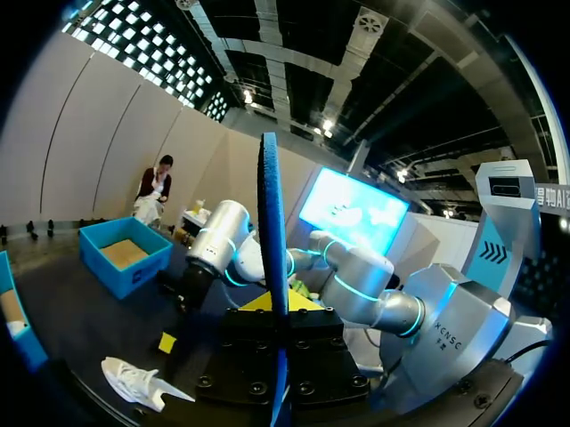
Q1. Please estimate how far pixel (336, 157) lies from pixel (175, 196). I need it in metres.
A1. 6.25

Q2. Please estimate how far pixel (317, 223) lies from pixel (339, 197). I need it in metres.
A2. 0.38

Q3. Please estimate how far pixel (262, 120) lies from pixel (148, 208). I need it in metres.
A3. 6.72

